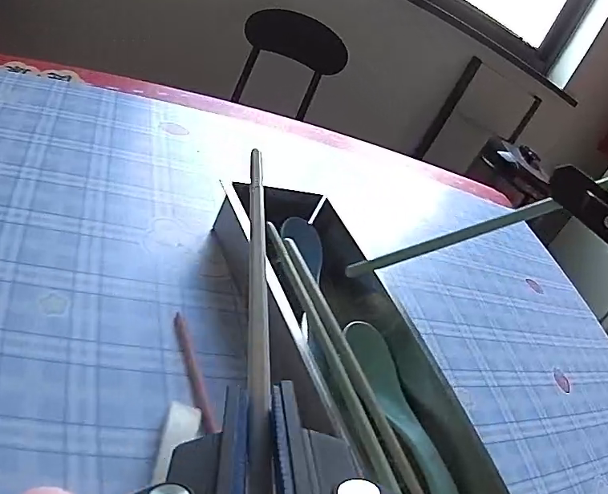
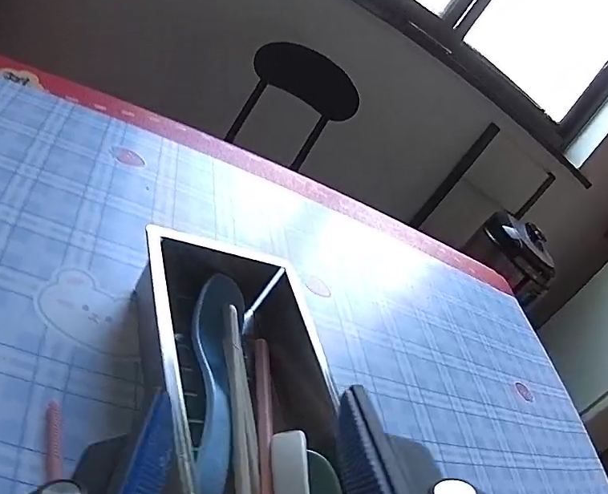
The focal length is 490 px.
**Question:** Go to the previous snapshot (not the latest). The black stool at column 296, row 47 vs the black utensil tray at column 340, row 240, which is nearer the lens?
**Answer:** The black utensil tray

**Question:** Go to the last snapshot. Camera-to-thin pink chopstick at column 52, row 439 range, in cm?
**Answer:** About 17.8 cm

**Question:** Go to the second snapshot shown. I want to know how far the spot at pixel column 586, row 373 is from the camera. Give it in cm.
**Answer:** About 158.2 cm

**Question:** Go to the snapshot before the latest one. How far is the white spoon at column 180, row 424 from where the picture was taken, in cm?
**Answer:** About 22.6 cm

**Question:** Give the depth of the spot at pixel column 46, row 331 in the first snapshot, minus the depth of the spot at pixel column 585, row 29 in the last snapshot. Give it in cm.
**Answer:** -114.2 cm

